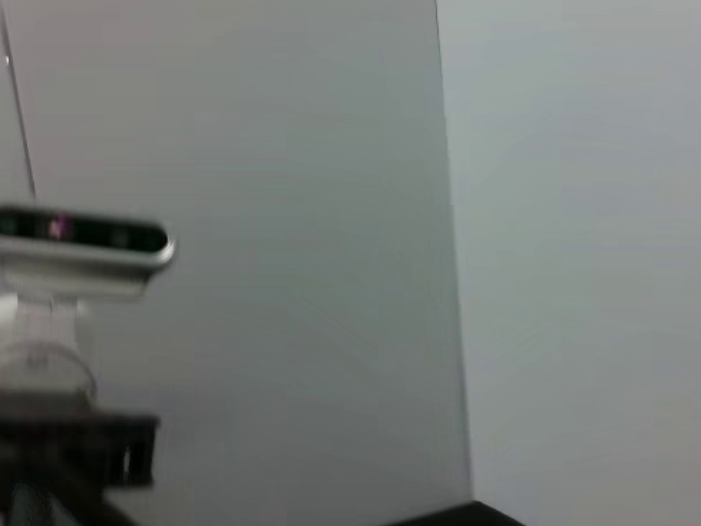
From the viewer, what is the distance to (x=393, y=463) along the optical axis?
0.886m

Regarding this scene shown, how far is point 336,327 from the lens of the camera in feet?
2.768

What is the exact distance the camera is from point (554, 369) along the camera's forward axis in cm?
80.8

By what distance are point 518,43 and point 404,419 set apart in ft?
1.267

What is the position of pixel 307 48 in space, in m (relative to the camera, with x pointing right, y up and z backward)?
(-0.040, 0.200, -0.815)

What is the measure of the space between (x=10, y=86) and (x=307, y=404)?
0.379 meters

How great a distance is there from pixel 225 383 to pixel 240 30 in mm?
317

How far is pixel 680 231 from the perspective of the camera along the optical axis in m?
0.662

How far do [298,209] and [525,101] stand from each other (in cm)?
23.1

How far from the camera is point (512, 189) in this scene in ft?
2.678

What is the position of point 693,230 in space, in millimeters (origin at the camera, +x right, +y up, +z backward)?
(260, 25, -652)

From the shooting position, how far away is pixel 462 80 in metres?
0.855

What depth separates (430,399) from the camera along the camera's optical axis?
35.50 inches

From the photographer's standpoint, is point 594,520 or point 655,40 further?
point 594,520

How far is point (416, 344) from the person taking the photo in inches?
35.02

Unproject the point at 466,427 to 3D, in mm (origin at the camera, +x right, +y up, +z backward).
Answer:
(125, -178, -927)

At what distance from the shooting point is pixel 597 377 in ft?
2.503

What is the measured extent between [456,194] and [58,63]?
15.56 inches

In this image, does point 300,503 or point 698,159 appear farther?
point 300,503

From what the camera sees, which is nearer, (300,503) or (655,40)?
(655,40)

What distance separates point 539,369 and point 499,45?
30.7 cm
